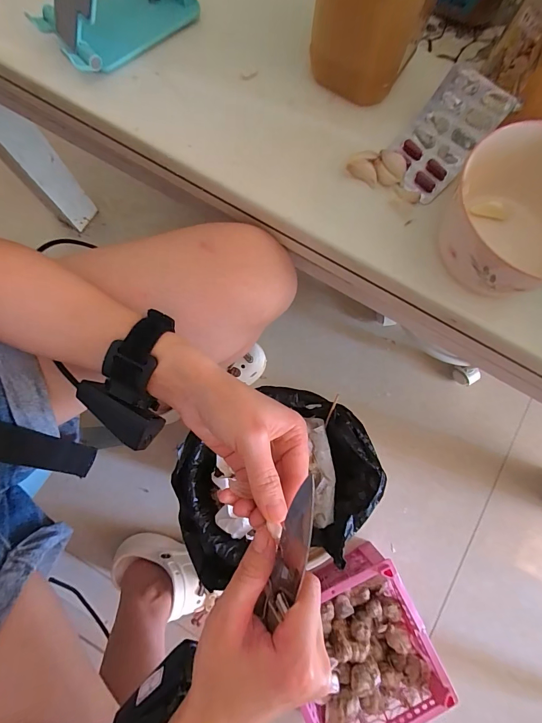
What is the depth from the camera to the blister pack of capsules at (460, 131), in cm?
27.9
